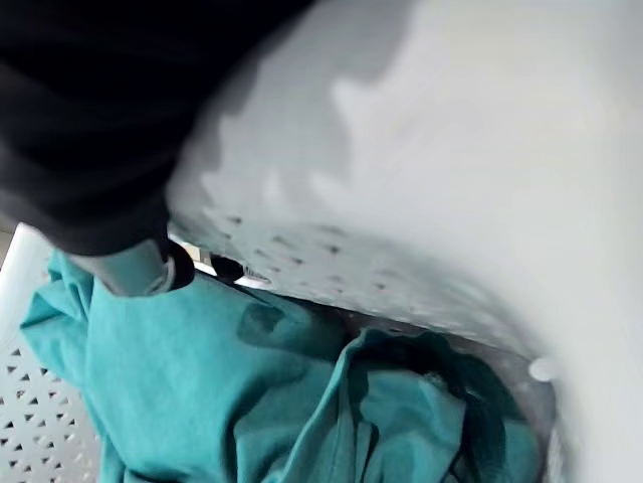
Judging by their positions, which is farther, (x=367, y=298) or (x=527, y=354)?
(x=367, y=298)

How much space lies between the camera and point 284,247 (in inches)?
2.83

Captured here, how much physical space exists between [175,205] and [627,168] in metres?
0.075

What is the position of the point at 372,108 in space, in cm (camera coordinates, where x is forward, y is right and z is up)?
(4.6, 0.8, 2.2)

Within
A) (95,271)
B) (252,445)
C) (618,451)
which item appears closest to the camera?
(618,451)

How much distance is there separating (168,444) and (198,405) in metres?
0.029

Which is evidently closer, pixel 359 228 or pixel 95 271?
pixel 359 228

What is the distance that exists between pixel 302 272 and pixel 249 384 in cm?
7.0

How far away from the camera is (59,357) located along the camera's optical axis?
170 millimetres

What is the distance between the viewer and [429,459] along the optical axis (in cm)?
10.7

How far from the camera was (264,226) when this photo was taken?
0.214 feet

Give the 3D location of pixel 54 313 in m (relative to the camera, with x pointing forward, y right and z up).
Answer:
(0.174, -0.143, -0.030)

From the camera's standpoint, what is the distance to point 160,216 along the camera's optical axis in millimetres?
71

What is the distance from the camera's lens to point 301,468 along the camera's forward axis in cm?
11.1

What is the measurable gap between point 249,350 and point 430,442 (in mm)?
75

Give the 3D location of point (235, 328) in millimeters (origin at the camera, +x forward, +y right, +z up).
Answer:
(135, -34, -30)

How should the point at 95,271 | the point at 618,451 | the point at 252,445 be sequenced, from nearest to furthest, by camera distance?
1. the point at 618,451
2. the point at 95,271
3. the point at 252,445

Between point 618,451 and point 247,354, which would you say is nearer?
point 618,451

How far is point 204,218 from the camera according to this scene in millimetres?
70

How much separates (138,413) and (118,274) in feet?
0.366

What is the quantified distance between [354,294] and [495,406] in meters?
0.072

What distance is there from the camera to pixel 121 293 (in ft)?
0.284

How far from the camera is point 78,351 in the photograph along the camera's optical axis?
0.169 meters
